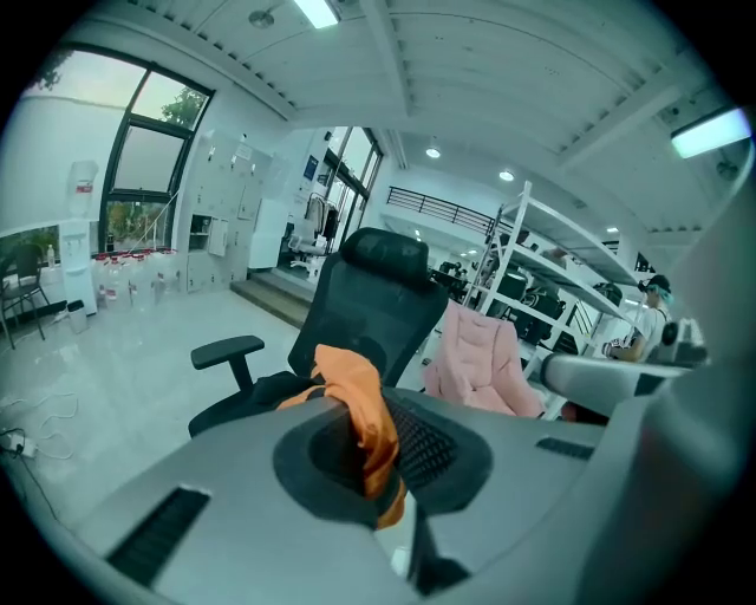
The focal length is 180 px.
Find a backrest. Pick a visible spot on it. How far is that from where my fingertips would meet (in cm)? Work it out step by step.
Where the fingertips would meet: pixel (389, 383), depth ≈ 11.0 cm
Backrest: pixel (376, 305), depth ≈ 66.8 cm
Forward = object depth − fingertip depth = 66.8 − 11.0 = 55.8 cm
Right of the fingertips ≈ -1.2 cm
Down from the fingertips ≈ -4.1 cm
Distance = √(forward² + right² + down²) = √(55.8² + (-1.2)² + (-4.1)²) = 56.0 cm
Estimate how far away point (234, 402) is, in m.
0.44
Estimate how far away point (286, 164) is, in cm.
214.1
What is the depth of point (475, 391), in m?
1.07
